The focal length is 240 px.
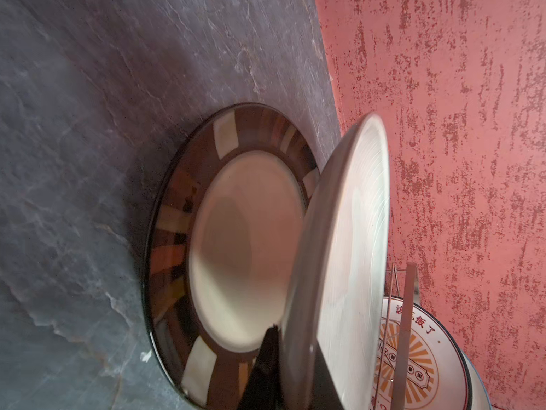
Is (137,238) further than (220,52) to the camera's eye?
No

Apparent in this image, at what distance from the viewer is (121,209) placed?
5.28 inches

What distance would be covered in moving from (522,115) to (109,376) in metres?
0.50

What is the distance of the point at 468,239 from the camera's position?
1.409 feet

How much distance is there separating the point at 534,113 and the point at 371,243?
32.2 centimetres

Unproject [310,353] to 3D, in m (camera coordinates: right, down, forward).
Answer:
(0.010, 0.038, 0.066)

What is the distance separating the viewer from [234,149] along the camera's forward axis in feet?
0.59

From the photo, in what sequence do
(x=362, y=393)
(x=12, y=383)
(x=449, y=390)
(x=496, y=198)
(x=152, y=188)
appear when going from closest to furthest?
(x=12, y=383) < (x=152, y=188) < (x=362, y=393) < (x=449, y=390) < (x=496, y=198)

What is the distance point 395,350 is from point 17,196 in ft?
1.44

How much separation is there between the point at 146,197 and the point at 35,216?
1.81 inches

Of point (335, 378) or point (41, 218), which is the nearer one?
point (41, 218)

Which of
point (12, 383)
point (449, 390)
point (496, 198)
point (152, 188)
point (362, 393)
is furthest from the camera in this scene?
point (496, 198)

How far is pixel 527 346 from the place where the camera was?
0.49m

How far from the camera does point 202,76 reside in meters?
0.18

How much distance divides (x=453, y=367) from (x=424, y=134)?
1.088ft

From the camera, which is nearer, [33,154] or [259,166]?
[33,154]

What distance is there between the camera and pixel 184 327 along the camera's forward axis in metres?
0.14

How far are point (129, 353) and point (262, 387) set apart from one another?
0.357ft

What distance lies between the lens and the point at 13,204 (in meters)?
0.10

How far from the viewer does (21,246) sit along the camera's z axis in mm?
106

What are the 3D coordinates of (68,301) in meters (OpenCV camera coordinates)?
(-0.094, 0.042, 0.118)

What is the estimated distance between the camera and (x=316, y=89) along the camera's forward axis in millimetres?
338

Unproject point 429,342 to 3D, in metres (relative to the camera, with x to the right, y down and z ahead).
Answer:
(0.246, 0.201, 0.358)
